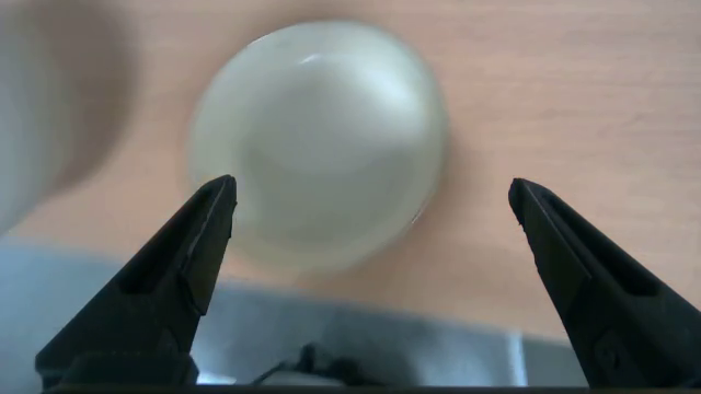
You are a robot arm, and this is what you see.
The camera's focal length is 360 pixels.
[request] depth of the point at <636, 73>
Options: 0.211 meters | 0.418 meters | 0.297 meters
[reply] 0.211 meters
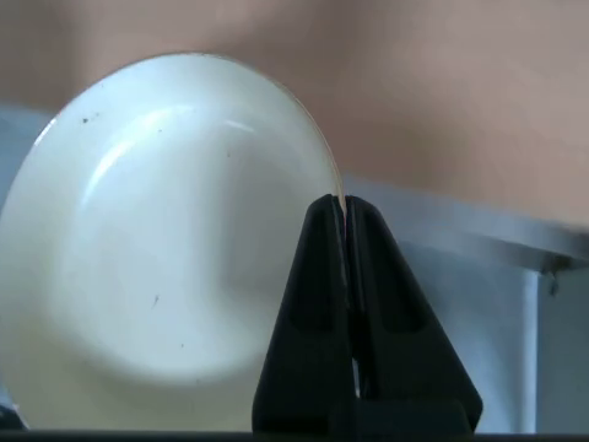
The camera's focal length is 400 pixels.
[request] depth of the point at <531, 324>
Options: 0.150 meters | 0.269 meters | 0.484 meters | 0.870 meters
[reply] 0.870 meters
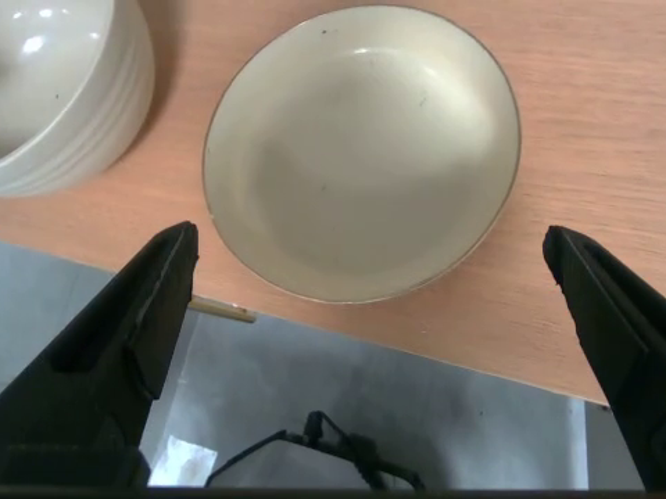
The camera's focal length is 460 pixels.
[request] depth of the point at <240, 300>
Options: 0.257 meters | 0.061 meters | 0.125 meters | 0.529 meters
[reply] 0.257 meters
